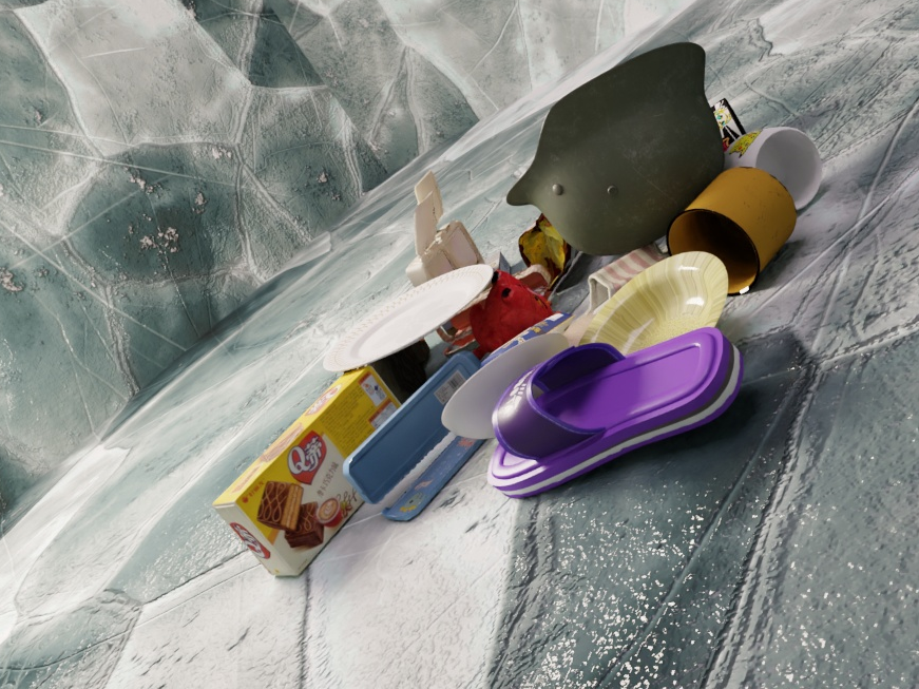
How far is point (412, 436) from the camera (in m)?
0.996
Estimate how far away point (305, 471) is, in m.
1.055
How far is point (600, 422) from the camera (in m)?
0.778
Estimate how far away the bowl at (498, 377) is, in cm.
95.8
